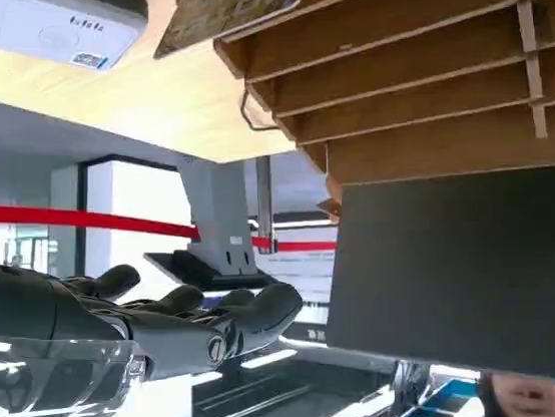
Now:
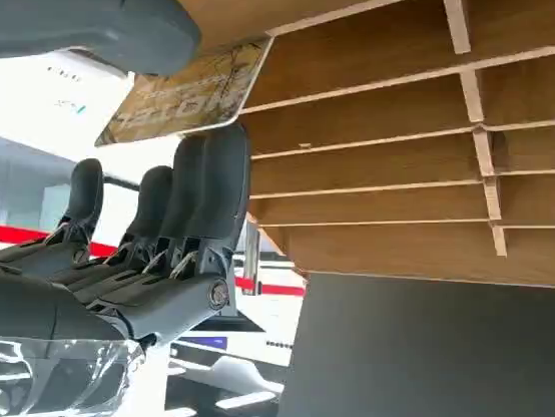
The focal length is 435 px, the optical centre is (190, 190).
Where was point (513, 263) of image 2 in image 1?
[551, 143]
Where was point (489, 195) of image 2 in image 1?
[531, 73]
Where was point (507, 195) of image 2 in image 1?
[548, 70]
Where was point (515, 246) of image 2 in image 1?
[554, 124]
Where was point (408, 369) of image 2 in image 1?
[450, 269]
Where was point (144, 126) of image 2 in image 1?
[204, 29]
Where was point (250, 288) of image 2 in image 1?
[267, 247]
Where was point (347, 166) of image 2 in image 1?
[386, 66]
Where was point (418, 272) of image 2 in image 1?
[458, 166]
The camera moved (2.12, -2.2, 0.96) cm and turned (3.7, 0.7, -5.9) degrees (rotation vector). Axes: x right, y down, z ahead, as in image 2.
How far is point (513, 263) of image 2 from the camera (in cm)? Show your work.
In image 1: (551, 143)
Lens distortion: small
Corrected for the turn = (551, 143) rotated by (-3.7, -0.7, 5.9) degrees = (543, 208)
Shift in y = 208 − 263 = -55 px
Pixels from centre = 208 − 190 = 18 px
Depth = (focal length × move down − pixels from centre × move ahead) ÷ shift = (435 × (-2.2) − 18 × 0.96) ÷ (-55) = (-957 − 17.28) ÷ (-55) = -974.28 ÷ (-55) = 17.7 cm
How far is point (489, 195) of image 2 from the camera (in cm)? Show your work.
In image 1: (531, 73)
Lens distortion: small
Corrected for the turn = (531, 73) rotated by (-3.7, -0.7, 5.9) degrees = (527, 138)
Shift in y = 138 − 195 = -57 px
Pixels from centre = 138 − 190 = -52 px
Depth = (focal length × move down − pixels from centre × move ahead) ÷ shift = (435 × (-2.2) − (-52) × 0.96) ÷ (-57) = (-957 − (-49.92)) ÷ (-57) = -907.08 ÷ (-57) = 15.9 cm
